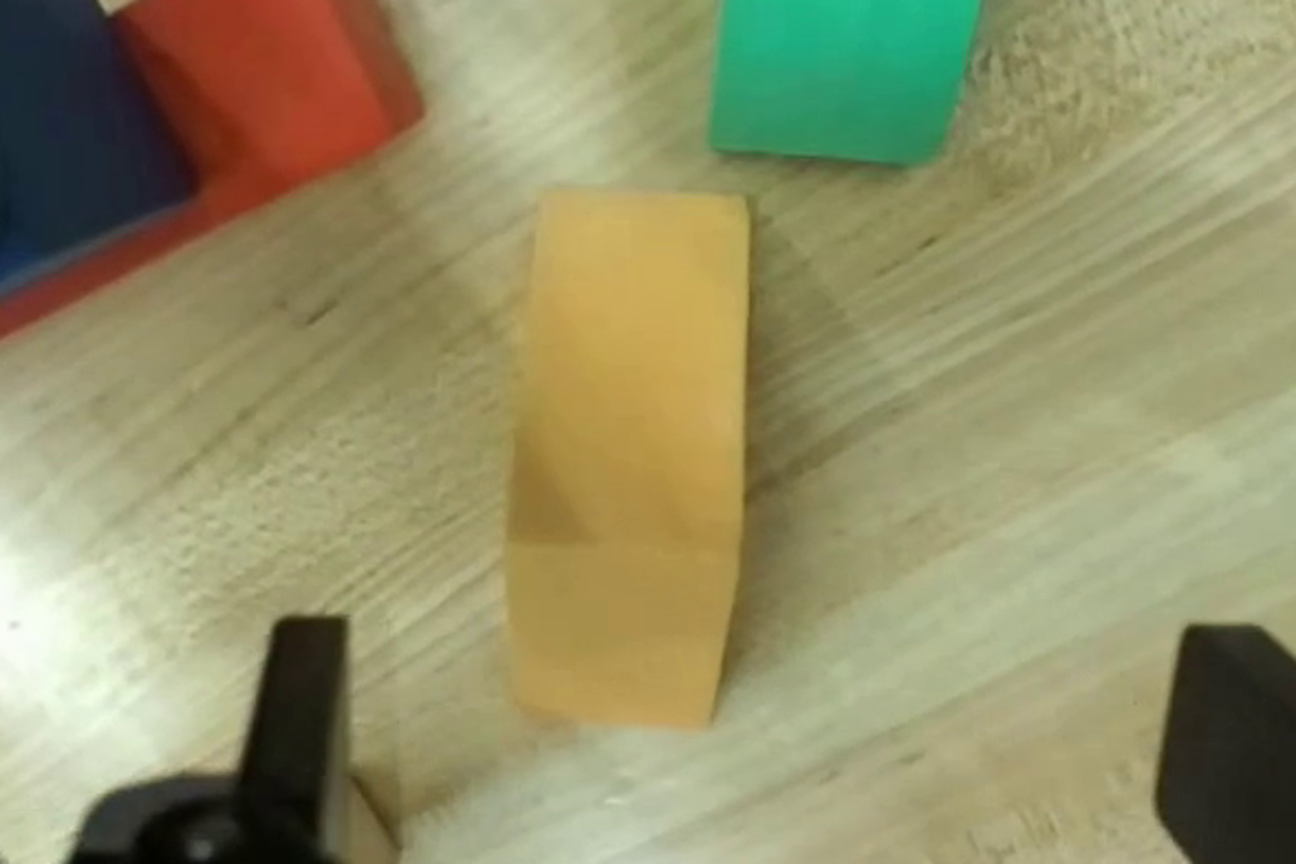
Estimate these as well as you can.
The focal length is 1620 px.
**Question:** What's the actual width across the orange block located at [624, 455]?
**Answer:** 1.5 in.

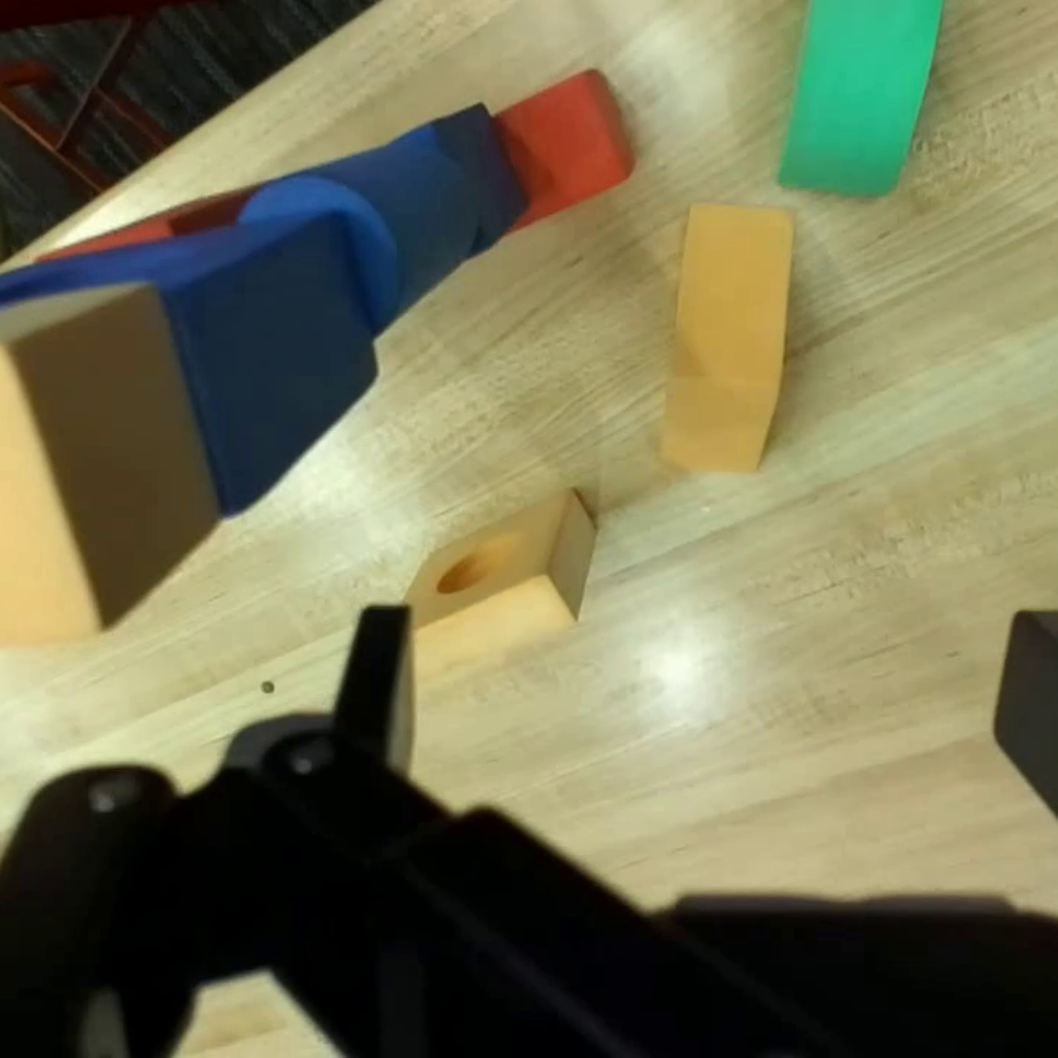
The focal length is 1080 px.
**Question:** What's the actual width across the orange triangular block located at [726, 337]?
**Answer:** 1.5 in.

